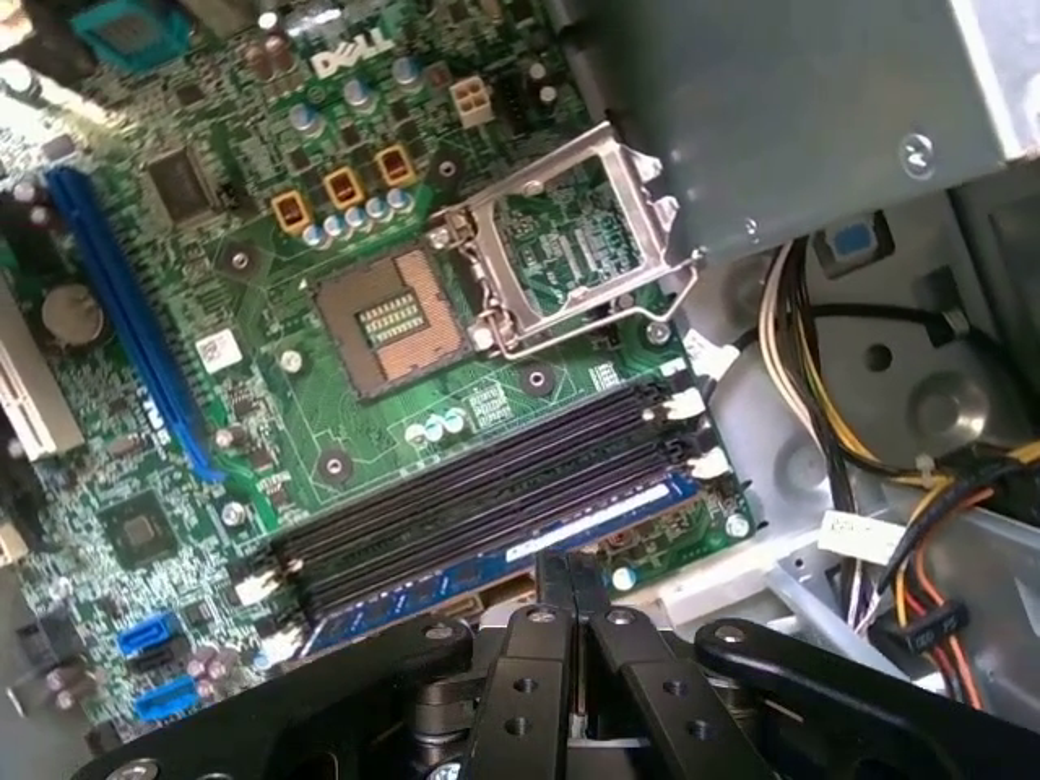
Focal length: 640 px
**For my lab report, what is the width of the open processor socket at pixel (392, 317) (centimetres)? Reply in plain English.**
roughly 3.9 cm

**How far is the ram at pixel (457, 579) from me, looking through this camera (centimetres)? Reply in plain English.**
Close to 19.8 cm.

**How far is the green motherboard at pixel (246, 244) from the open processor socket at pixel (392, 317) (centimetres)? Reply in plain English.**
Around 5.4 cm.

